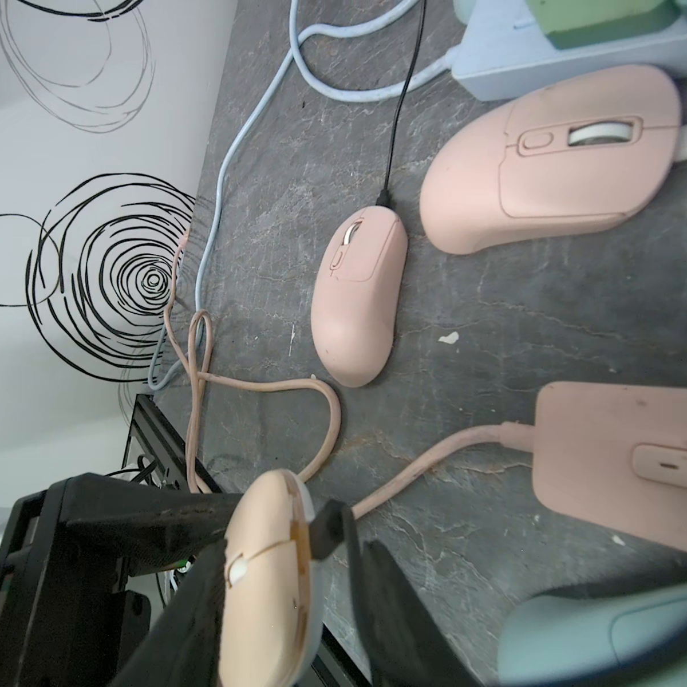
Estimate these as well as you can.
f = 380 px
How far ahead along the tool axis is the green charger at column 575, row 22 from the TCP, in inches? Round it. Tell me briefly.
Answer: The green charger at column 575, row 22: 4 inches.
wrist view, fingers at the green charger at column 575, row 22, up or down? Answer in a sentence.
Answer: Go up to aim at the green charger at column 575, row 22.
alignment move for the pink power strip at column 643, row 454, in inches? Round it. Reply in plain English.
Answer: 4 inches to the right and 0 inches up, then it's aligned.
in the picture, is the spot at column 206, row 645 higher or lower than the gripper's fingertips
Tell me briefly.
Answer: The spot at column 206, row 645 is lower in the picture.
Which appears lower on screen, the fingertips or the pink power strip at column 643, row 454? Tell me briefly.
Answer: The fingertips are lower in the shot.
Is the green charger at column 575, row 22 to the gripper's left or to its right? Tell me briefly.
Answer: Looks like right.
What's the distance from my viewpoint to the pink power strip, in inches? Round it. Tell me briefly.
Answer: Roughly 5 inches from the viewpoint.
